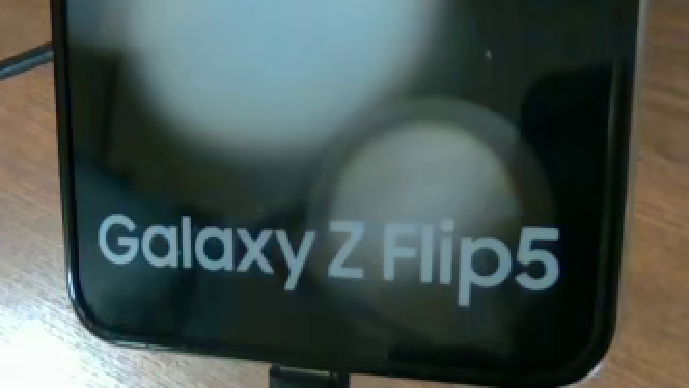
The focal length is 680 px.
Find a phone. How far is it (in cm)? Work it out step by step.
Position in the image: (347, 75)
Endpoints: (61, 151), (631, 151)
Apparent size = 631 - 61 = 570 px
Actual size: about 6.5 cm
Depth = focal length * actual size / apparent size = 680 * 6.5 / 570 = 7.8 cm
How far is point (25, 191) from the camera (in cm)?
30.1
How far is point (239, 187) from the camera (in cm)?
7.8
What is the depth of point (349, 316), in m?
0.077
